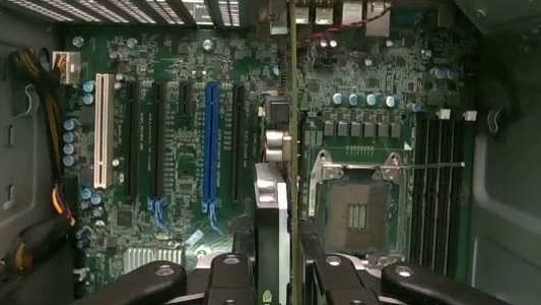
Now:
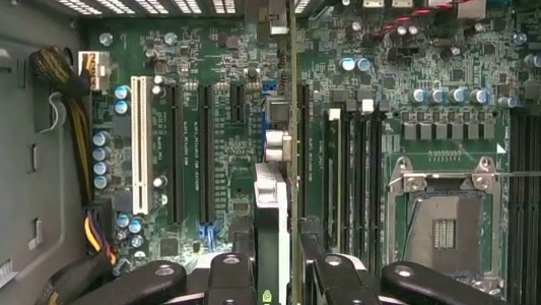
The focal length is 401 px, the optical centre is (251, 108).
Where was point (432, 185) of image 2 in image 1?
[348, 174]
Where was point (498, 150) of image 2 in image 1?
[405, 148]
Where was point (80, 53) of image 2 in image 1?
[54, 53]
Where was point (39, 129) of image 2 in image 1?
[16, 113]
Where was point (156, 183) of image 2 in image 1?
[115, 163]
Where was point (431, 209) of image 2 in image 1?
[346, 195]
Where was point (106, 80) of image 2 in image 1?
[76, 76]
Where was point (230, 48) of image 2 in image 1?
[182, 53]
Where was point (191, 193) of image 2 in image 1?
[144, 173]
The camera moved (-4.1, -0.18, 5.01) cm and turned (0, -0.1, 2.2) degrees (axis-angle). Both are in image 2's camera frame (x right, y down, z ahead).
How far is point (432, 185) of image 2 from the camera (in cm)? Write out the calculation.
In image 1: (348, 174)
Lens distortion: small
Corrected for the turn = (348, 174) rotated by (0, 0.1, -2.2) degrees = (351, 170)
Disparity in x = 351 - 432 = -81 px
Pixels from centre = 351 - 251 = 100 px
Depth = (focal length * move right - pixels from centre * move ahead) / disparity = (401 * (-4.1) - 100 * 5.01) / (-81) = (-1644.1 - 501) / (-81) = -2145.1 / (-81) = 26.5 cm
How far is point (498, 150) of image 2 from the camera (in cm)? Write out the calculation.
In image 1: (405, 148)
Lens distortion: small
Corrected for the turn = (405, 148) rotated by (0, 0.1, -2.2) degrees = (407, 142)
Disparity in x = 407 - 498 = -91 px
Pixels from centre = 407 - 251 = 156 px
Depth = (focal length * move right - pixels from centre * move ahead) / disparity = (401 * (-4.1) - 156 * 5.01) / (-91) = (-1644.1 - 781.56) / (-91) = -2425.66 / (-91) = 26.7 cm
